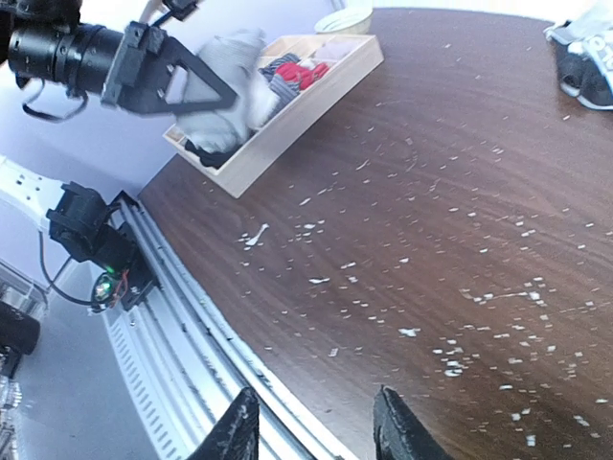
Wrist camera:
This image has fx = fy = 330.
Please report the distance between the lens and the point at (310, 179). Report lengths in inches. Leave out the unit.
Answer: 15.6
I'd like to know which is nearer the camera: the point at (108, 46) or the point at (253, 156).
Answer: point at (108, 46)
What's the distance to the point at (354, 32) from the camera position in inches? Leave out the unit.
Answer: 20.6
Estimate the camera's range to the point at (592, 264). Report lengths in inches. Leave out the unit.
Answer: 7.9
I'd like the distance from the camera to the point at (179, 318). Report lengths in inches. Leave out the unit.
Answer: 14.0
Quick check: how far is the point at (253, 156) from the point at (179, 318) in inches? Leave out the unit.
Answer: 9.0
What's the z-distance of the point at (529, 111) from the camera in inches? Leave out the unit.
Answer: 12.4
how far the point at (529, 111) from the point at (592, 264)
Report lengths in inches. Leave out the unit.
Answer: 8.1
